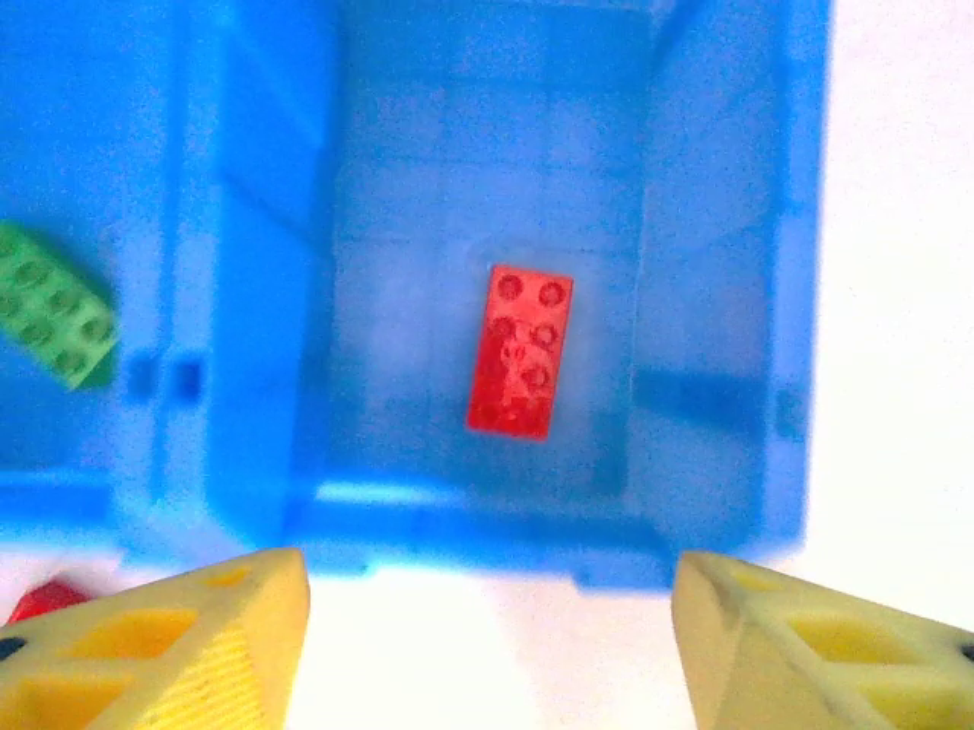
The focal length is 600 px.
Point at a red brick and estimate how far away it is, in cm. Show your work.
Position in the image: (521, 349)
Edges: (505, 436), (534, 271)
Size in the image = sqrt((534 - 505)^2 + (436 - 271)^2) = 168 px
Real size ≈ 6.4 cm
Depth = focal length * real size / size in the image = 600 * 6.4 / 168 = 22.9 cm
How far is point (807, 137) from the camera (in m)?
0.140
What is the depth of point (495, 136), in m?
0.245
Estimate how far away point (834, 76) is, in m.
0.252
